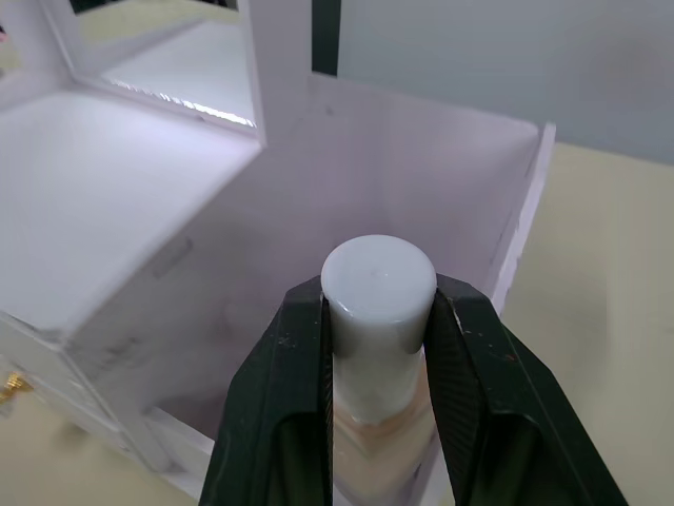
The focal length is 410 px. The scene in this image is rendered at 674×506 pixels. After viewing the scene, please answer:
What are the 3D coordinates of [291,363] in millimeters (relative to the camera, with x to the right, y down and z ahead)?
(-7, 18, 65)

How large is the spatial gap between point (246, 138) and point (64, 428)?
7.00 inches

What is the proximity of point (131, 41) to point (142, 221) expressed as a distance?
0.634 feet

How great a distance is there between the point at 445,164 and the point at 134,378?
179 millimetres

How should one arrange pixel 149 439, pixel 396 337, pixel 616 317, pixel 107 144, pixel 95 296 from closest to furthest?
1. pixel 396 337
2. pixel 95 296
3. pixel 149 439
4. pixel 107 144
5. pixel 616 317

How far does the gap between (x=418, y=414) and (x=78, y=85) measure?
272 mm

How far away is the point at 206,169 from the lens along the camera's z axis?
18.5 cm

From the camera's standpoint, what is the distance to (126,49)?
0.925 feet

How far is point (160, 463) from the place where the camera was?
18.4 centimetres

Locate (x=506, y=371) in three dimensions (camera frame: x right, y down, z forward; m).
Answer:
(0.026, 0.019, 0.063)

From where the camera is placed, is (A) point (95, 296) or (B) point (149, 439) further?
(B) point (149, 439)

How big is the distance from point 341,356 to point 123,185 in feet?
0.452

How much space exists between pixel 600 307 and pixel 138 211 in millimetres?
294

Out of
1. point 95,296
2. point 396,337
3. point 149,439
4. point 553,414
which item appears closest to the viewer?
point 553,414

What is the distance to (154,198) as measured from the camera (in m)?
0.169

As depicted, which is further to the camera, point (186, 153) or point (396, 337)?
point (186, 153)

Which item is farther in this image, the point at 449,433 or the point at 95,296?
the point at 95,296

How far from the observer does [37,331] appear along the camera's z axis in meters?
0.121

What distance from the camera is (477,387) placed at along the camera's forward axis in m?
0.062

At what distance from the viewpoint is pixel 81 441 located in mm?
211

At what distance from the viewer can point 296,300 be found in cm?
8.1

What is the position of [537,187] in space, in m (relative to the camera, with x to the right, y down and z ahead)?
(0.078, -0.023, 0.163)

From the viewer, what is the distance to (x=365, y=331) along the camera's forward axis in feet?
0.268
